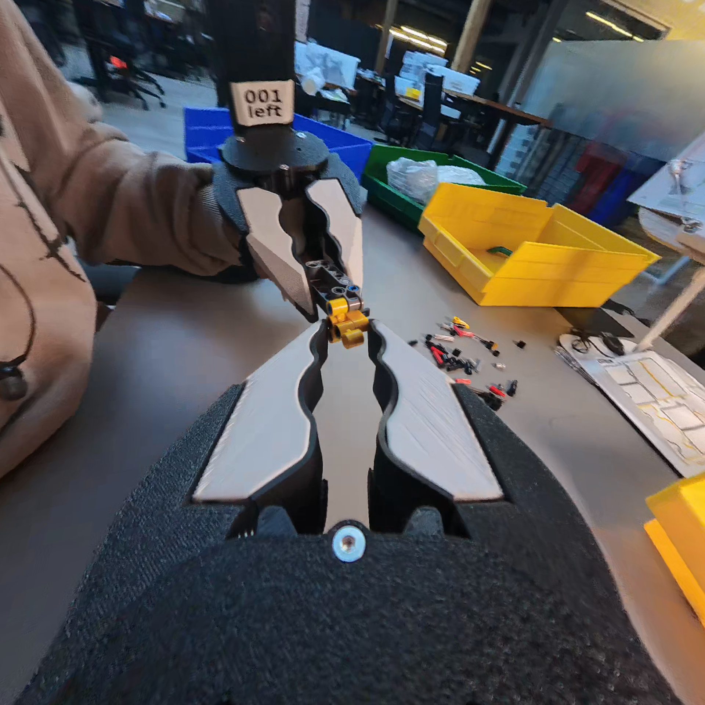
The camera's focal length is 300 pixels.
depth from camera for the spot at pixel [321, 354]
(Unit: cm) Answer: 11.9
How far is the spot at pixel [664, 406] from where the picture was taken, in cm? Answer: 32.6
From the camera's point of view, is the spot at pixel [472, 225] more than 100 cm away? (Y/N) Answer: N
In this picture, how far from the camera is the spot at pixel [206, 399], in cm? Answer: 22.3
